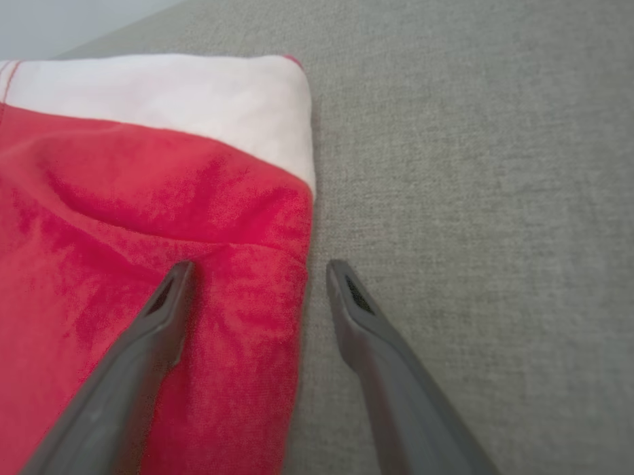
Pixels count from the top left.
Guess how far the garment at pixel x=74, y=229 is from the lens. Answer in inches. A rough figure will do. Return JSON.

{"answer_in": 4}

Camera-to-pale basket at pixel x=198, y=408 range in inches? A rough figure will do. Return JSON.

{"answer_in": null}

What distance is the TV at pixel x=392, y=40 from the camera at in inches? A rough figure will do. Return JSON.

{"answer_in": null}

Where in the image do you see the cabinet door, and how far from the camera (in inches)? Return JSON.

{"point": null, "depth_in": null}

